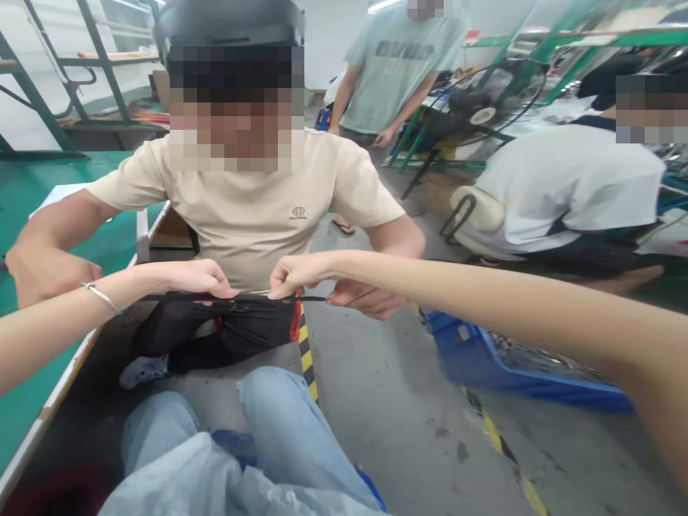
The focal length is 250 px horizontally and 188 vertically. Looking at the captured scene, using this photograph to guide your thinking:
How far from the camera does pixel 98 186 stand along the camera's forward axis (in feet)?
1.196

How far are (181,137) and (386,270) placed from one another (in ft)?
1.528

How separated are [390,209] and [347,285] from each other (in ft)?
1.103

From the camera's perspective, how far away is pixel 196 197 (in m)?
0.467

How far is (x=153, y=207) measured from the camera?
618 mm

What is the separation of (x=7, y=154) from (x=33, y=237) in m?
1.264

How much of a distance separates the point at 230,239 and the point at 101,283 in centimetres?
39.0

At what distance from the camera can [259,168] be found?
49.1cm

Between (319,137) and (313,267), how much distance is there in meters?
0.405

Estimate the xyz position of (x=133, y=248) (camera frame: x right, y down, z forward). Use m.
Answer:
(-0.535, -0.035, 0.519)

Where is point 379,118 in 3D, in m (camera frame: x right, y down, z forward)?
(0.183, -1.067, 1.592)

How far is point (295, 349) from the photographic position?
1235 millimetres

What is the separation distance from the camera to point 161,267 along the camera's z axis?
7.87 inches

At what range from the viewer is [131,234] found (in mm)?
559

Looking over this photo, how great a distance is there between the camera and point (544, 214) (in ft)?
4.305

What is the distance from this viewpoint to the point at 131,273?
0.594 feet

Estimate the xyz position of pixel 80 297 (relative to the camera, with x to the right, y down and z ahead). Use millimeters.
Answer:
(-203, 44, 142)
